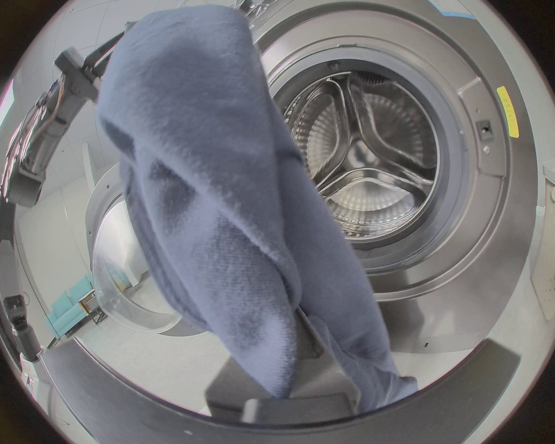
The 3D distance between the spot at pixel <376, 264> and the spot at pixel <415, 229> comes to 8.4 centimeters.
Seen from the camera, the spot at pixel <334, 118> lies at a depth of 37.9 centimeters.
Between the spot at pixel <404, 255> and the spot at pixel <359, 196>, the nearer to the camera turns out to be the spot at pixel <404, 255>.
The spot at pixel <318, 175> and the spot at pixel <334, 118> sit about 19.2 centimeters from each other.
Between the spot at pixel <383, 238> and the spot at pixel <318, 175>, the one lying at greater depth is the spot at pixel <318, 175>.
Measured from the camera, the spot at pixel <415, 229> is 18.2 centimeters away.
The z-distance from the camera to the spot at pixel <376, 264> is 20.1 centimeters.
Going straight from the spot at pixel <359, 196> to the spot at pixel <404, 255> covers 31.6 centimeters.
